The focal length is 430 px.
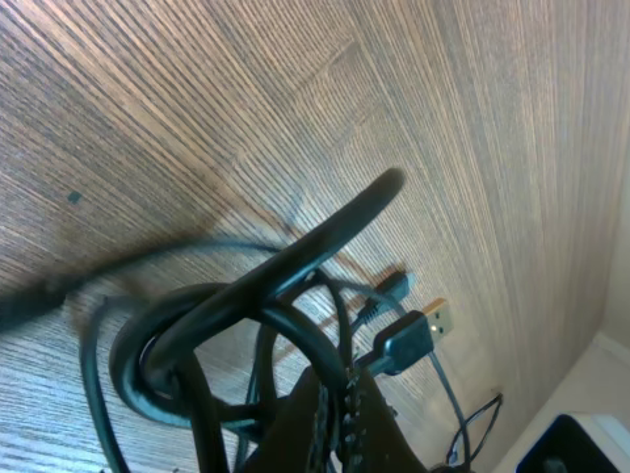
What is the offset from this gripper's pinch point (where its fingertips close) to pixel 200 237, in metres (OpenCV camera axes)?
(-0.055, -0.034, 0.096)

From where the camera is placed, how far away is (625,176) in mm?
514

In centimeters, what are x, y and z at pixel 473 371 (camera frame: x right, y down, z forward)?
(18.6, 15.8, 48.8)

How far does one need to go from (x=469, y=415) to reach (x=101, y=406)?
49.7 centimetres

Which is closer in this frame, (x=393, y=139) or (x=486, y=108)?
(x=393, y=139)

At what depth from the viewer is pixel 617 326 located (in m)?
0.827

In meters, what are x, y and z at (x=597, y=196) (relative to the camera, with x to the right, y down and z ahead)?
(0.338, -0.048, 0.486)

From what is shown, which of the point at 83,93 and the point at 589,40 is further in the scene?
the point at 589,40

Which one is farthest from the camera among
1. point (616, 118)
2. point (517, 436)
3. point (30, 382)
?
point (517, 436)

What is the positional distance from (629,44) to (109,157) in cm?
43.2

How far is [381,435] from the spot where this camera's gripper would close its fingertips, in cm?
3.3

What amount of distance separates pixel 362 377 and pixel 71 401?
161mm

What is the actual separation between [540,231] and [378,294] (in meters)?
0.233

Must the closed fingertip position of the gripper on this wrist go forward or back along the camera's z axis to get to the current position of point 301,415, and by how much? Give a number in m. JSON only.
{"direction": "back", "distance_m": 0.026}

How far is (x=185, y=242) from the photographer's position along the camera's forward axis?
0.187 metres

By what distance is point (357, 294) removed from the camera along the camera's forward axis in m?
0.281

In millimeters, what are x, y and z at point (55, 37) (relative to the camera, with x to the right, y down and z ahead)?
(-77, -59, 131)

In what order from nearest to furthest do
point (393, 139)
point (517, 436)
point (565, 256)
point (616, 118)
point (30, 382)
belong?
point (30, 382) < point (393, 139) < point (616, 118) < point (565, 256) < point (517, 436)

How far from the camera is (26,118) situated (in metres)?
0.135

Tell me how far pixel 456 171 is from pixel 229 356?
0.617 feet

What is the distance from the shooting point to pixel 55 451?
0.196 meters

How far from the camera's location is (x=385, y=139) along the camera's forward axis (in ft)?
0.764

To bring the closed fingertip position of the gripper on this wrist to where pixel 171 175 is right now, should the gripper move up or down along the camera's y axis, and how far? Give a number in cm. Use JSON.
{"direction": "up", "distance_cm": 5.8}

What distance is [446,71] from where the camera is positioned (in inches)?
9.35

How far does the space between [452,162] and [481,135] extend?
3.0 cm

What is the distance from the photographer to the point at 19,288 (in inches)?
6.13
